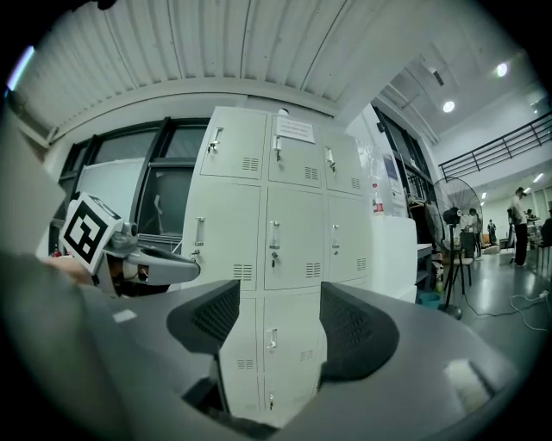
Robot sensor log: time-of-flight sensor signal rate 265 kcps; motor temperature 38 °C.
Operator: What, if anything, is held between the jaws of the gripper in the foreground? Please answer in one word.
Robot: Nothing
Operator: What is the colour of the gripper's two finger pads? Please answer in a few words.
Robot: Black or dark grey
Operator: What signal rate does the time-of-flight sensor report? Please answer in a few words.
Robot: 265 kcps
Operator: Can you tell if the point at column 310, row 257 is closer to the camera than the point at column 210, row 243? True or false?
Robot: False.
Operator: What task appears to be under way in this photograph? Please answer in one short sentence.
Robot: The gripper appears to be approaching a locker, possibly to open it.
